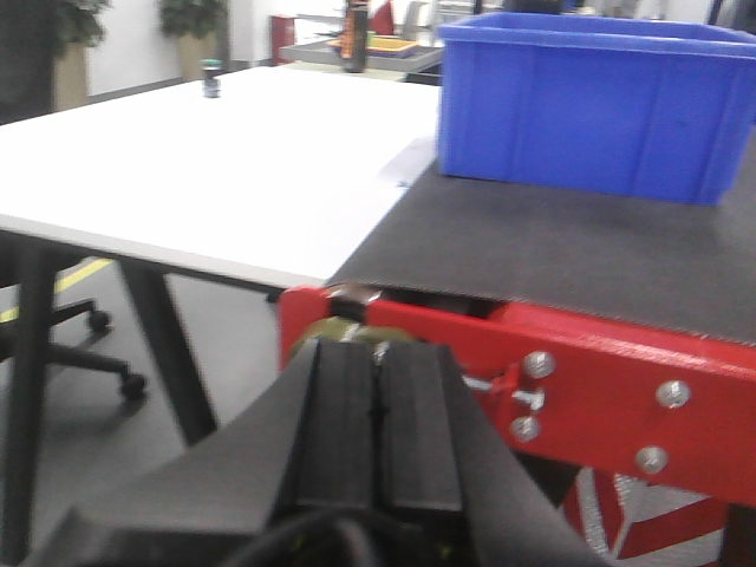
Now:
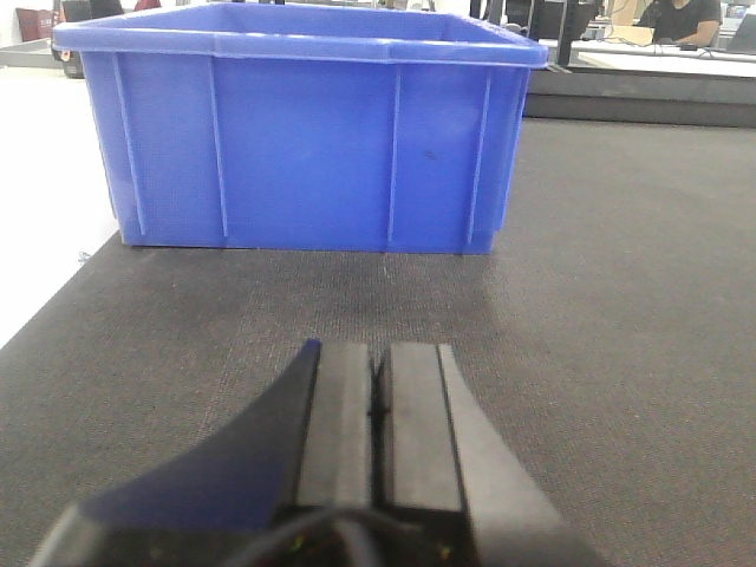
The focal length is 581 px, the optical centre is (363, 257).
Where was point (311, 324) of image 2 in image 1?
[581, 226]
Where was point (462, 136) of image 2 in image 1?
[709, 112]
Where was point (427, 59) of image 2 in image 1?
[691, 54]
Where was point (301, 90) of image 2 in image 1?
[592, 72]
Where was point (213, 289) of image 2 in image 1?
[510, 202]
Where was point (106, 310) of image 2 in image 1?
[447, 203]
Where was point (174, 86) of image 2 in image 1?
[505, 66]
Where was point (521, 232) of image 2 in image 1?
[746, 197]
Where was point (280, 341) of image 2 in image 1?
[562, 231]
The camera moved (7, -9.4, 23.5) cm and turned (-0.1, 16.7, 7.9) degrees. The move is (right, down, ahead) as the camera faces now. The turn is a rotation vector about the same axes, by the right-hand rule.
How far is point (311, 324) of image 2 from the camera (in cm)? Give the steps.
Match in image 1: (581, 226)
Lens distortion: small
Without the rotation = (581, 226) rotated by (0.1, -16.7, -7.9) degrees = (397, 210)
Parallax in y = 210 - 324 = -114 px
Pixels from centre = 210 - 257 = -47 px
Depth = (focal length * move down - pixels from centre * move ahead) / parallax = (581 * (-9.4) - (-47) * 23.5) / (-114) = (-5461.4 - (-1104.5)) / (-114) = -4356.9 / (-114) = 38.2 cm
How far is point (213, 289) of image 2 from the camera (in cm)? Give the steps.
Match in image 1: (510, 202)
Lens distortion: small
Without the rotation = (510, 202) rotated by (0.1, -16.7, -7.9) degrees = (329, 195)
Parallax in x = 329 - 213 = 116 px
Pixels from centre = 329 - 363 = -34 px
Depth = (focal length * move right - pixels from centre * move ahead) / parallax = (581 * 7 - (-34) * 23.5) / 116 = (4067 - (-799)) / 116 = 4866 / 116 = 41.9 cm
